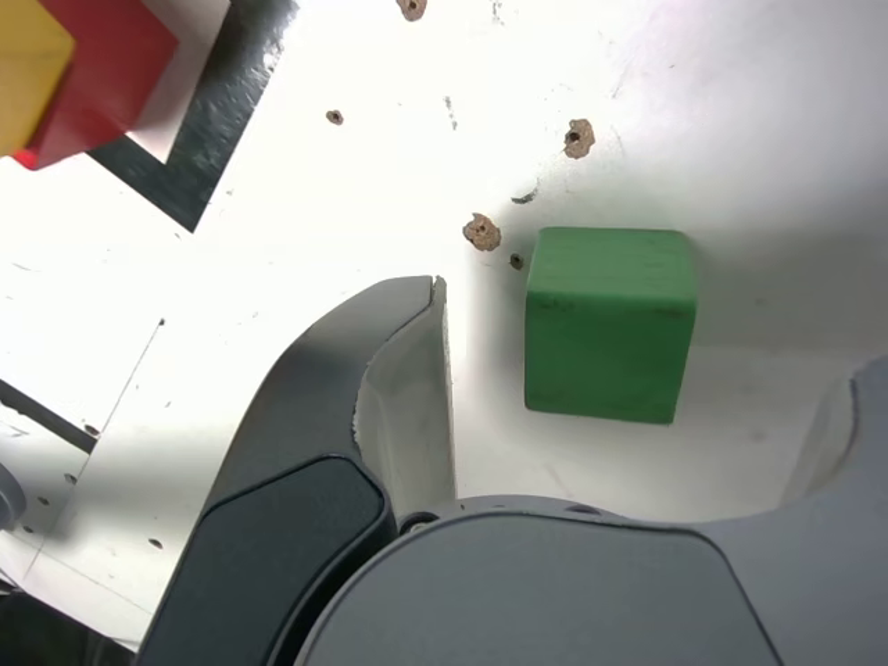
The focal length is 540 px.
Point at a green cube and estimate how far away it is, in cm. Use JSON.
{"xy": [611, 321], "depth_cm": 13.2}
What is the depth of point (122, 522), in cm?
34.9
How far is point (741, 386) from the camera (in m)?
0.179
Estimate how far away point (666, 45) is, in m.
0.131
